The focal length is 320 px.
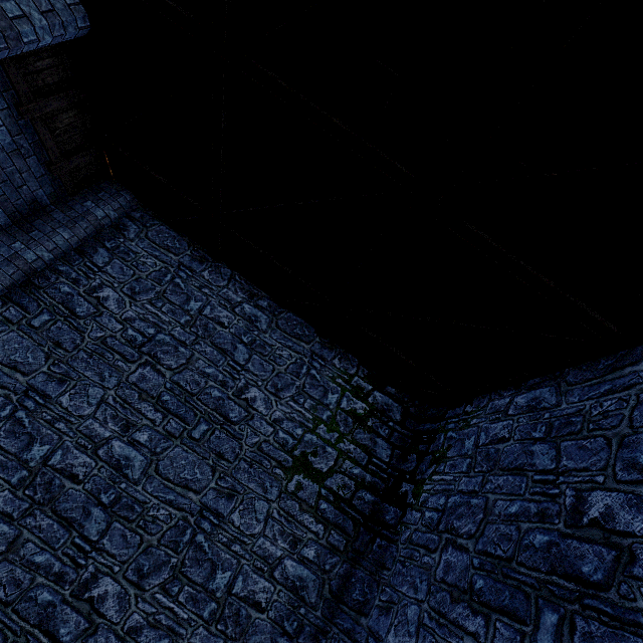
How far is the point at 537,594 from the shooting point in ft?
9.64

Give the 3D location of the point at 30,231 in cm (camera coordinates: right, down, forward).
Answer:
(-553, -171, 611)

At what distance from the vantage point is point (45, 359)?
221 inches

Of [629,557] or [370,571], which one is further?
[370,571]

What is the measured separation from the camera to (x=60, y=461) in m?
5.09

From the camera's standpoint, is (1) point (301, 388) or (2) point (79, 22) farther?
(1) point (301, 388)

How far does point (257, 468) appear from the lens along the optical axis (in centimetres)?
586

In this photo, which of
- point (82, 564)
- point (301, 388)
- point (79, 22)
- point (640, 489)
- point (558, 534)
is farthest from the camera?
point (301, 388)

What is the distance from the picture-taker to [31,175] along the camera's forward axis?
5.80 metres

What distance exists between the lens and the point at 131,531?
16.3 ft

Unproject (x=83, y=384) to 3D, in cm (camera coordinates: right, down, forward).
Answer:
(-415, 110, 562)

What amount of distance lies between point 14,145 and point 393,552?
9.05m

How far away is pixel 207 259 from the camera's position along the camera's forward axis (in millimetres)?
7348

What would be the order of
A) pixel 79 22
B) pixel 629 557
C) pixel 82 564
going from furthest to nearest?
pixel 82 564
pixel 79 22
pixel 629 557

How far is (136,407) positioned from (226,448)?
1.75 metres

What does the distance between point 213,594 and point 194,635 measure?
0.50 m

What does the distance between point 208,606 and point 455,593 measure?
367 cm

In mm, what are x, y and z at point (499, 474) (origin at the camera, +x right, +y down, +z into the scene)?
(2344, 2014, 4227)

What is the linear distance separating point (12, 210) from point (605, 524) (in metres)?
9.50

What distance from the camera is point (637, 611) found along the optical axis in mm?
2295

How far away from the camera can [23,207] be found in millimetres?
6027

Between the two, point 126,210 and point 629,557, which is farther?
point 126,210

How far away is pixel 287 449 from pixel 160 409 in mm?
2449
